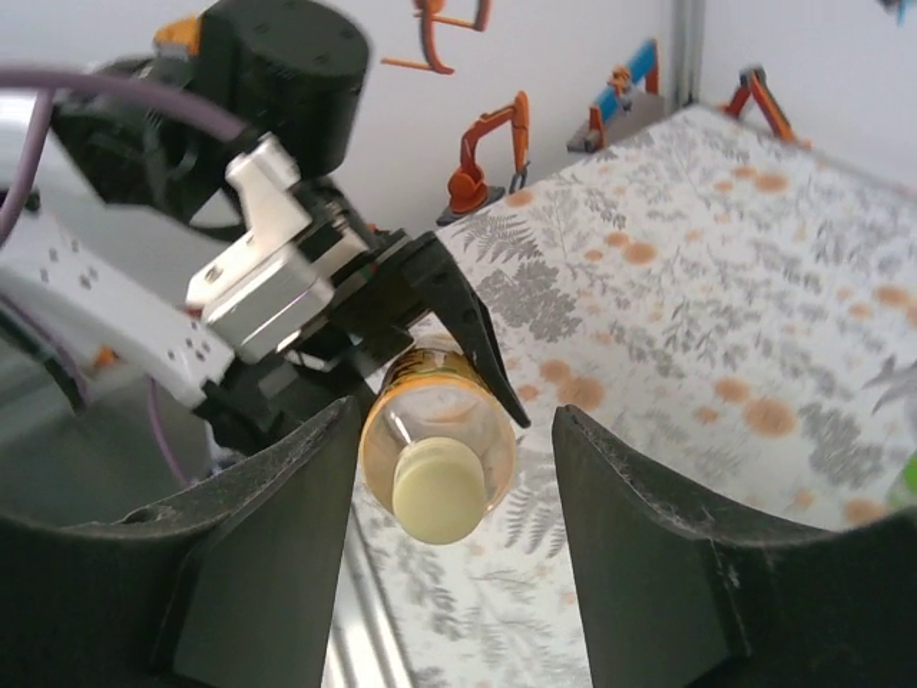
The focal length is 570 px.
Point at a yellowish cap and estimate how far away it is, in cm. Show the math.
Location: (437, 490)
Edges: (439, 437), (439, 543)
Size in pixels = 543 - 437 = 106 px
Actual size ≈ 3.3 cm
Distance = focal length × actual size / size in pixels = 570 × 3.3 / 106 = 17.7 cm
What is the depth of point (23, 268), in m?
0.423
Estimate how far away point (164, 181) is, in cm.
24.6
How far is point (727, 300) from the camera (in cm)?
61.2
